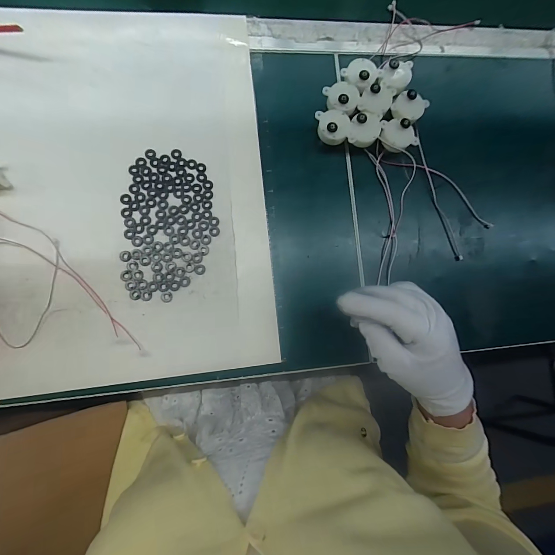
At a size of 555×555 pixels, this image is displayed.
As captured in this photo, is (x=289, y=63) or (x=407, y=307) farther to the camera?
(x=289, y=63)

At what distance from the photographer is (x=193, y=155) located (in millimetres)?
296

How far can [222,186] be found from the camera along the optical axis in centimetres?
29.6

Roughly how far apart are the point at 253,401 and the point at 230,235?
7.32 inches

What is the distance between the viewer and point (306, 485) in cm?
21.5

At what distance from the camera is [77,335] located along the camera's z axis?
0.262m

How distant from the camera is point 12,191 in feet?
0.893

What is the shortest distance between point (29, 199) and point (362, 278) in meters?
0.336

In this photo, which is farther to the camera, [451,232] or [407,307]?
[451,232]

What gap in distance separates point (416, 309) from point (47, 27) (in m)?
0.444

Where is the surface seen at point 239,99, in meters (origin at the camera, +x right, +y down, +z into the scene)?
(-0.041, -0.191, 0.308)

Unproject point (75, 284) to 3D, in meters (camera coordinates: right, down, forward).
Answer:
(-0.189, 0.007, 0.267)

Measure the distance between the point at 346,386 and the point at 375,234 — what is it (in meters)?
0.250

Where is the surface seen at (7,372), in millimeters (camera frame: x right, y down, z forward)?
(-237, 83, 251)

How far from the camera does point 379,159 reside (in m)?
0.316

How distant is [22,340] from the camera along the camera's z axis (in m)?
0.256

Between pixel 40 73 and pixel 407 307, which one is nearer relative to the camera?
pixel 407 307

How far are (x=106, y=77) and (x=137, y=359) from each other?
28.7cm

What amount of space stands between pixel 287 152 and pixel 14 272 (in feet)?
0.948

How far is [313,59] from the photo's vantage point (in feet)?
1.070

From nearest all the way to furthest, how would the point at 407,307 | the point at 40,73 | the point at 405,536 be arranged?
the point at 405,536 < the point at 407,307 < the point at 40,73

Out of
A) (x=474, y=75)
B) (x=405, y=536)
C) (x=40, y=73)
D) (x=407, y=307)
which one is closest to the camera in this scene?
(x=405, y=536)

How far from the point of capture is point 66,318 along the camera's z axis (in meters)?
0.262
